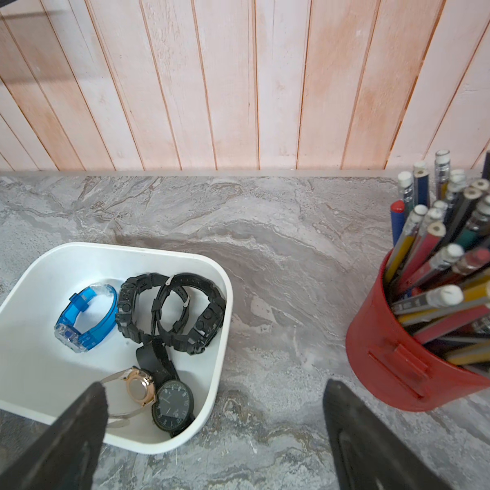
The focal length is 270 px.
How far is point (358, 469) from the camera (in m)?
0.077
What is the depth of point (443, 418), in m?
0.237
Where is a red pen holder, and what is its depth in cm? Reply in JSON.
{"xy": [415, 381], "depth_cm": 18.6}
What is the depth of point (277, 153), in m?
0.444
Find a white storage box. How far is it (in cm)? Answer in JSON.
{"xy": [28, 375], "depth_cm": 29.0}
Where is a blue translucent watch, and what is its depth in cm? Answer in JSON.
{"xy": [80, 341], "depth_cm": 29.7}
